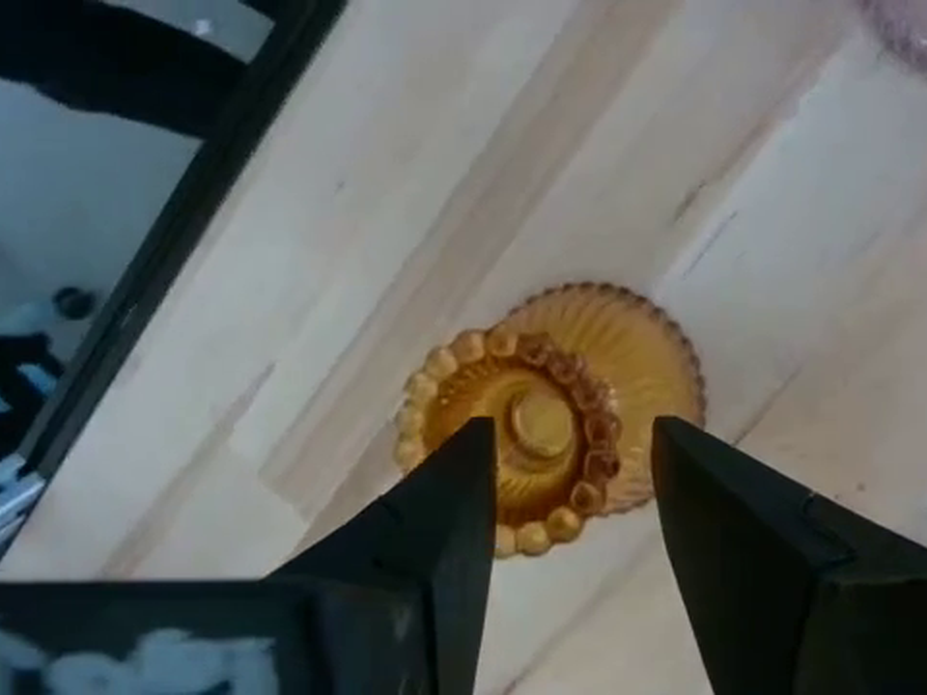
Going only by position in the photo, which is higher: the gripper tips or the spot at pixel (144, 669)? the gripper tips
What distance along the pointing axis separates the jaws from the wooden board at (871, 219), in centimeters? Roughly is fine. 7
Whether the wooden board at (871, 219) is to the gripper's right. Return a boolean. true
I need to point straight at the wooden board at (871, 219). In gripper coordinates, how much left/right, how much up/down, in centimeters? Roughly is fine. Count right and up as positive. 8, 3
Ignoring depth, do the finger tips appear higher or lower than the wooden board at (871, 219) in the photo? lower
